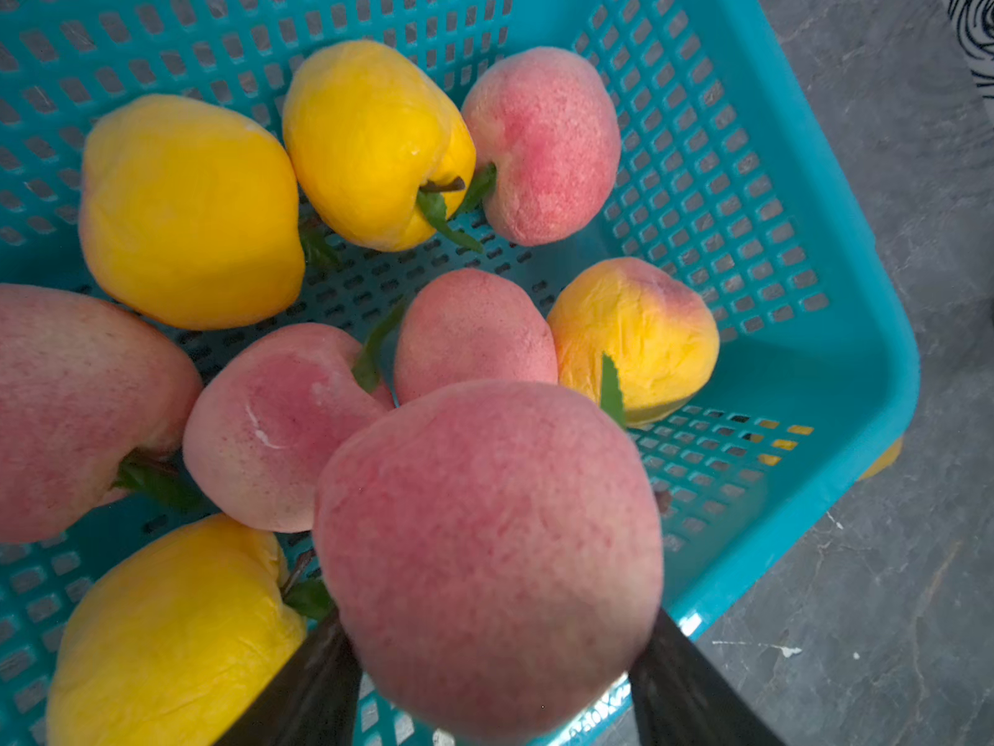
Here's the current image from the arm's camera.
The pink peach seen at (540, 112) is how far from the teal basket seen at (730, 206) (mm)?
roughly 99 millimetres
Teleop here, how wide is the pink peach seen at (540, 112) so I can set the jaws (mm)?
64 millimetres or so.
How far from the camera would you say the pink peach seen at (540, 112) is (mm)?
171 millimetres.
Give me the depth of the teal basket. (Unit: mm)
It's 196 millimetres away.
